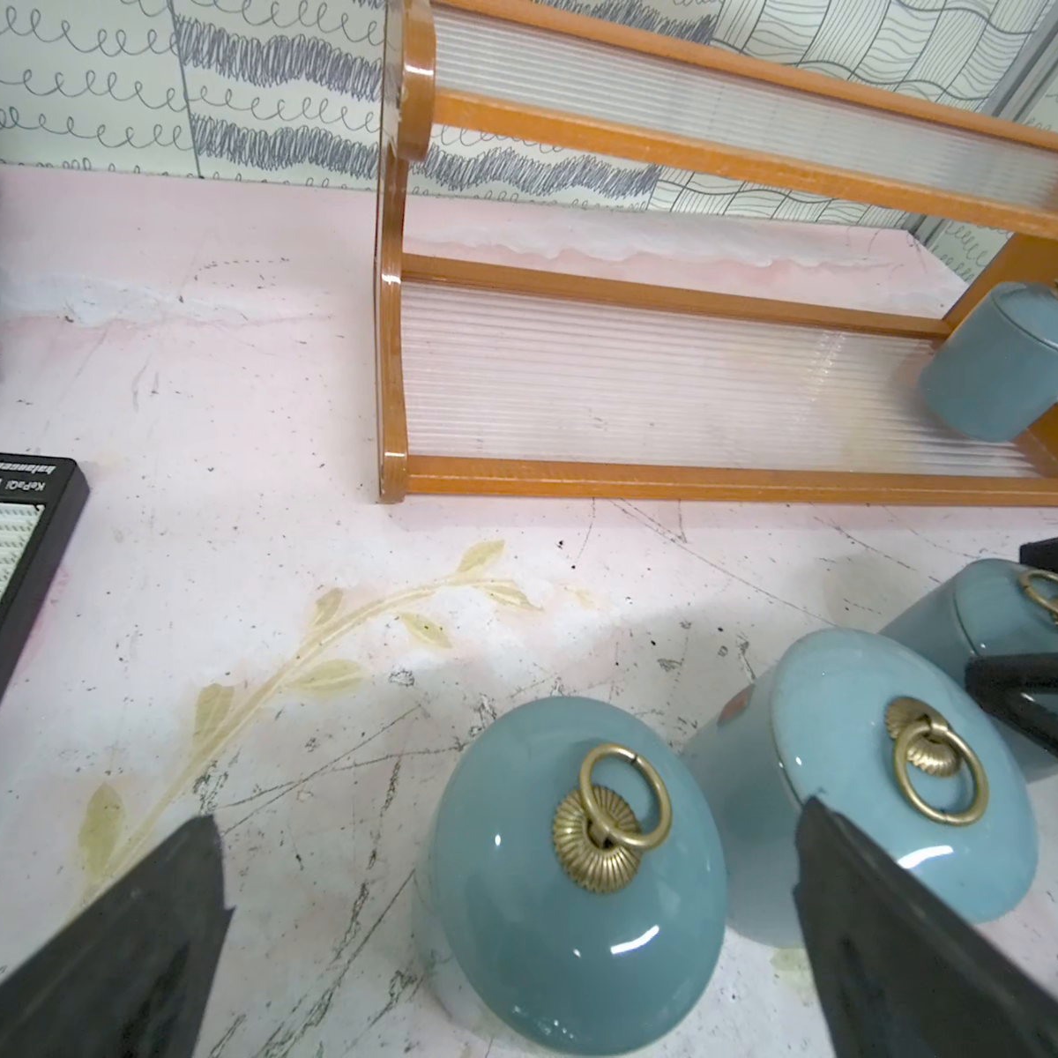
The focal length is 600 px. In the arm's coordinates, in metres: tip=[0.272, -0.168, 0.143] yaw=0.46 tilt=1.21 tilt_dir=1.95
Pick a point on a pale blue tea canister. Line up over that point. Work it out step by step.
Pale blue tea canister: at (569, 879)
Spot straight below the gripper: (465, 919)
Error right in the image ≈ 0.021 m
Error up in the image ≈ 0.006 m
Image right, in the arm's axes = (cos(yaw), sin(yaw)) = (cos(0.46), sin(0.46)) = (0.896, 0.444)
Image up, in the arm's axes = (-sin(yaw), cos(yaw)) = (-0.444, 0.896)
Move = error right × image right + error up × image up = 0.021 × (0.896, 0.444) + 0.006 × (-0.444, 0.896) = (0.016, 0.015) m
New position = tip + move = (0.272, -0.168) + (0.016, 0.015) = (0.288, -0.153) m
Distance to move = √(0.016² + 0.015²) = 0.022 m
Lined up already (within 0.02 m)? 0.022 ≥ 0.02, so no
